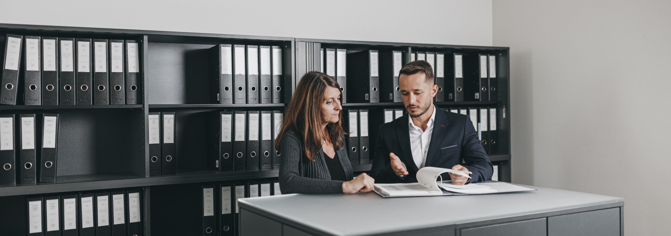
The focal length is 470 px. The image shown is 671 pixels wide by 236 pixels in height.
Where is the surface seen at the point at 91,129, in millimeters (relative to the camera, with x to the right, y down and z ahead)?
(-1200, 59, 2293)

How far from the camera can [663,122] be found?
7.30 ft

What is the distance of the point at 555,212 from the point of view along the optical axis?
135 centimetres

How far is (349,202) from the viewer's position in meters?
1.44

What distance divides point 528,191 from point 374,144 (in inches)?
44.5

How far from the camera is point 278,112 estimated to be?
240 centimetres

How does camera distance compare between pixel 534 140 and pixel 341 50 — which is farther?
pixel 534 140

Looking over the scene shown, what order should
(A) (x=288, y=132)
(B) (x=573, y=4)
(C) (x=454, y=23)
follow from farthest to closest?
(C) (x=454, y=23) > (B) (x=573, y=4) > (A) (x=288, y=132)

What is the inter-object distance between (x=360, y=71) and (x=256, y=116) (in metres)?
0.66

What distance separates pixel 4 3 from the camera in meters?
2.14

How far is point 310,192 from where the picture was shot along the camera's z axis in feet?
5.25

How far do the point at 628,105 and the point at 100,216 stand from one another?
2604 mm

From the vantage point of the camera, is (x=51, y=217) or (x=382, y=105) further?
(x=382, y=105)

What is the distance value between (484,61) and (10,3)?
2.53 metres

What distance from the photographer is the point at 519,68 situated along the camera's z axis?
3.06 m

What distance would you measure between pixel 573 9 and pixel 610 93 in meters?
0.55

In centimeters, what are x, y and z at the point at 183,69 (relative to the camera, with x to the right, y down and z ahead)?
(-80, -26, 247)

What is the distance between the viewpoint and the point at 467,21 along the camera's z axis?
327 cm

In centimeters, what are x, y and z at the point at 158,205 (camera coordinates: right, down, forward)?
(-92, 46, 242)

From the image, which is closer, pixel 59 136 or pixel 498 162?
pixel 59 136

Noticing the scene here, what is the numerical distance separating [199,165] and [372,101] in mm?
1001

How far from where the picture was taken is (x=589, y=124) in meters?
2.59

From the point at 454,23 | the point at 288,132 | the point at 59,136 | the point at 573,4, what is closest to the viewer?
the point at 288,132
